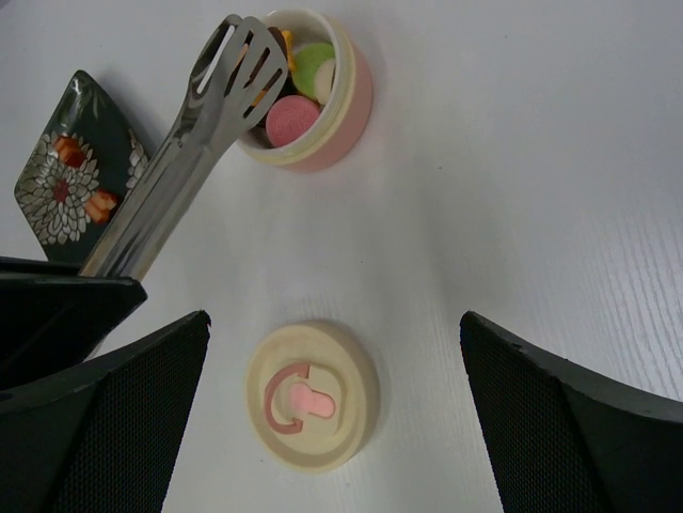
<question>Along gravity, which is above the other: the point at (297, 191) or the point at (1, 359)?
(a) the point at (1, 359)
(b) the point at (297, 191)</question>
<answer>a</answer>
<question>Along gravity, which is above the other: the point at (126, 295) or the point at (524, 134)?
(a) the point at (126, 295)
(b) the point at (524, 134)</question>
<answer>a</answer>
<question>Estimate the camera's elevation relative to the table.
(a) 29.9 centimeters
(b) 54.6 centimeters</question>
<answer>a</answer>
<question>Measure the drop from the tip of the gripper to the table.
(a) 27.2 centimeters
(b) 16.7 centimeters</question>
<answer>b</answer>
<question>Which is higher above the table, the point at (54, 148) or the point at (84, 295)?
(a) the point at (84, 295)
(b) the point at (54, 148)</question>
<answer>a</answer>
